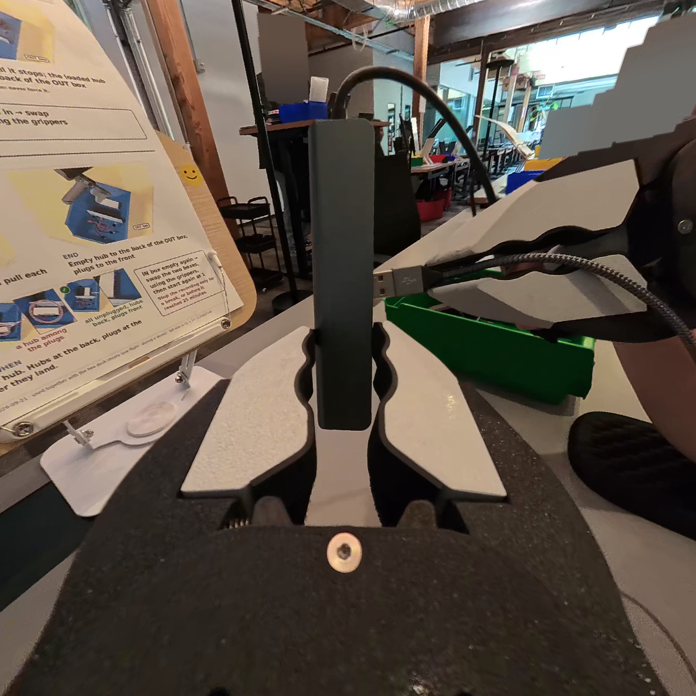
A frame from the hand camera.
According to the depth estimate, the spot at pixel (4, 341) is 9.2 inches from the camera.
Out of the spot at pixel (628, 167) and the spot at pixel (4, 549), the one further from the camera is the spot at pixel (4, 549).
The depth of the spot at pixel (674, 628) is 8.4 inches.
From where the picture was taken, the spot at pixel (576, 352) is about 13.3 inches away.
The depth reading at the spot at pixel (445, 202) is 192.1 inches.
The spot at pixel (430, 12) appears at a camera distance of 175.5 inches.
